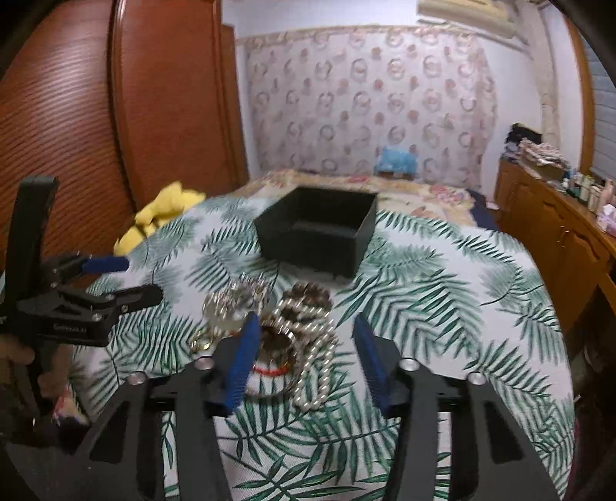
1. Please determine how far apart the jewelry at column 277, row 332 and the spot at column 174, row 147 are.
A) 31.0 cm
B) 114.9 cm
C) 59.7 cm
B
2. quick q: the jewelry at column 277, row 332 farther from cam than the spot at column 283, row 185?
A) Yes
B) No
B
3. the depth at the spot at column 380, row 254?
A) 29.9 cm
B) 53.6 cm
A
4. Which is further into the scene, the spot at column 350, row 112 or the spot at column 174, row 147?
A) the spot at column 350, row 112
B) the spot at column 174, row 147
A
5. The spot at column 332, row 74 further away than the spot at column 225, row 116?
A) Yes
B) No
A
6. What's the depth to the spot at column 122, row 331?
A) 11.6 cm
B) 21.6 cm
B
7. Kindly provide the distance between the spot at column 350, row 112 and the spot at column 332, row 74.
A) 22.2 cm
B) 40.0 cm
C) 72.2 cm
B
